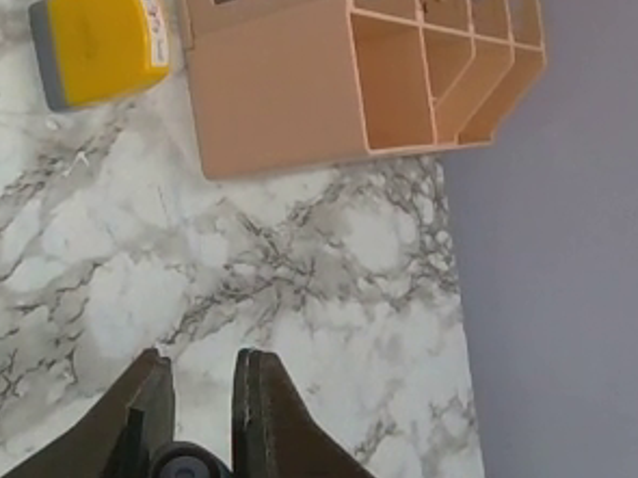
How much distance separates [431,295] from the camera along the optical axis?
25.59 inches

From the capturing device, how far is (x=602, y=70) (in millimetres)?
653

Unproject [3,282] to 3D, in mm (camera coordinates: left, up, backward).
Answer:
(115, -16, -299)

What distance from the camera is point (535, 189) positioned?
27.05 inches

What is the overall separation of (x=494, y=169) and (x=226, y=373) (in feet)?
1.192

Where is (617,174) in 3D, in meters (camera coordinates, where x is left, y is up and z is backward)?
(-0.222, 0.048, -0.658)

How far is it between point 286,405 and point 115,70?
227mm

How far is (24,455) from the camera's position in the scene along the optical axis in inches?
11.78

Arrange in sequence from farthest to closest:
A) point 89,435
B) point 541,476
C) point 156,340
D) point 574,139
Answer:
point 541,476, point 574,139, point 156,340, point 89,435

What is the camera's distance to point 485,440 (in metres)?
0.733

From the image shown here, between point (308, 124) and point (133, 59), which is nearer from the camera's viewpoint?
point (133, 59)

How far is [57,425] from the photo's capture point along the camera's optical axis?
314 millimetres

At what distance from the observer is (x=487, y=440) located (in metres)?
0.733

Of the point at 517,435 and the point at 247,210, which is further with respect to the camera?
the point at 517,435

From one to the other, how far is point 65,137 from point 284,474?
27.2 cm

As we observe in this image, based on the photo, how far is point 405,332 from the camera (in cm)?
60.4

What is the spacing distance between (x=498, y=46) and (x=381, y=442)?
26.4cm

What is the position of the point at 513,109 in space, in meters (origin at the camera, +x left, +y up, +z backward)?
(-0.152, 0.101, -0.685)

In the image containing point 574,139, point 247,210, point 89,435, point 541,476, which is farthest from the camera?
point 541,476

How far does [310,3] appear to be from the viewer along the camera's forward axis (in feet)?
1.217

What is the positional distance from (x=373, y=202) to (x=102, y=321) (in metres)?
0.273

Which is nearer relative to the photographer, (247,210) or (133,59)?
(133,59)

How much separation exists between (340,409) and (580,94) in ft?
1.046
